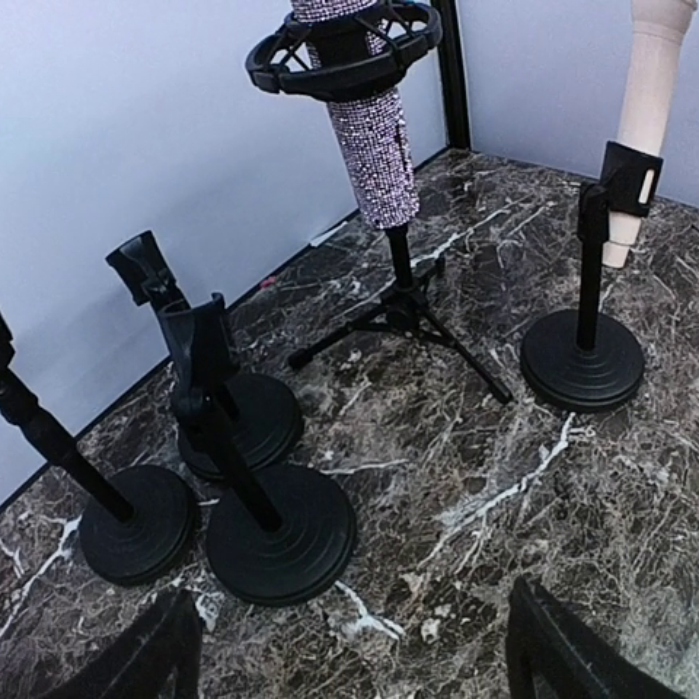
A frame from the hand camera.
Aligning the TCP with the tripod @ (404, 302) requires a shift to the right.
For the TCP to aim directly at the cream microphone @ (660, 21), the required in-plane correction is 0.199 m to the right and 0.188 m up.
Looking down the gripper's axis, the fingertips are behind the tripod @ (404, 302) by 0.339 m.
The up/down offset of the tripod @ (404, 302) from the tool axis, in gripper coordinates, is 0.045 m down.
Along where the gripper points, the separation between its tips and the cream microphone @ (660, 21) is 0.229 m.
